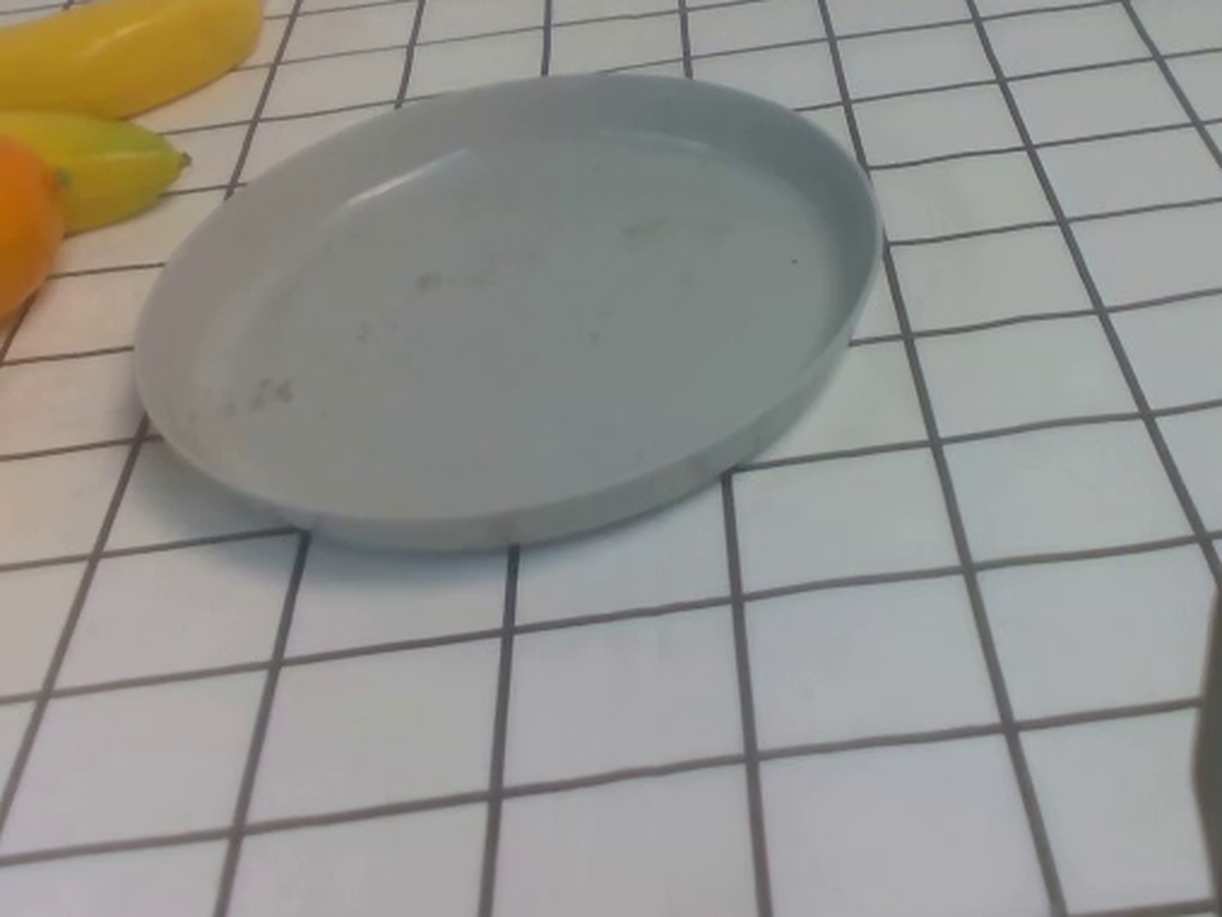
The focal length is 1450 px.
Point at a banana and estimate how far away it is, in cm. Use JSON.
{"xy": [121, 56], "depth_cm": 48.1}
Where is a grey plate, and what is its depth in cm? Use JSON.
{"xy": [506, 316], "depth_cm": 38.8}
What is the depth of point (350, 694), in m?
0.30
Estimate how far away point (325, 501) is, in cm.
34.0
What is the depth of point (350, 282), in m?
0.41
